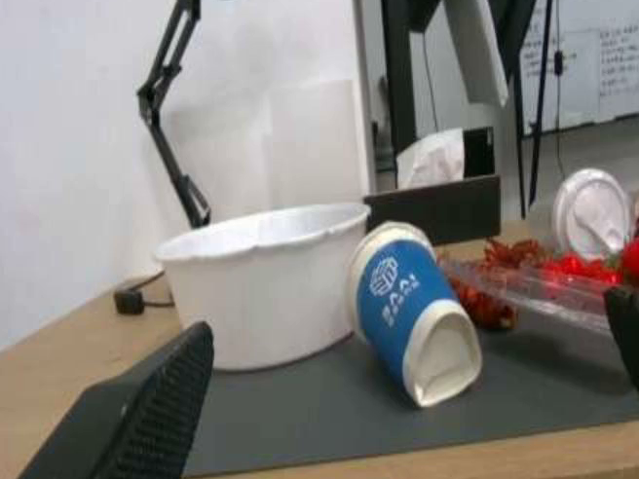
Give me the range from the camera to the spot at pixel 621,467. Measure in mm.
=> 228
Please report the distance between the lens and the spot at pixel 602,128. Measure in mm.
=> 2731
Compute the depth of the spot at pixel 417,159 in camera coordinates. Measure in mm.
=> 809
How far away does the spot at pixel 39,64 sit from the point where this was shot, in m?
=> 0.925
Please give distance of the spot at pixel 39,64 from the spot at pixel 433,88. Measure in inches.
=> 83.6
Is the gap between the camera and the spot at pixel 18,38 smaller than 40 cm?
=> Nope
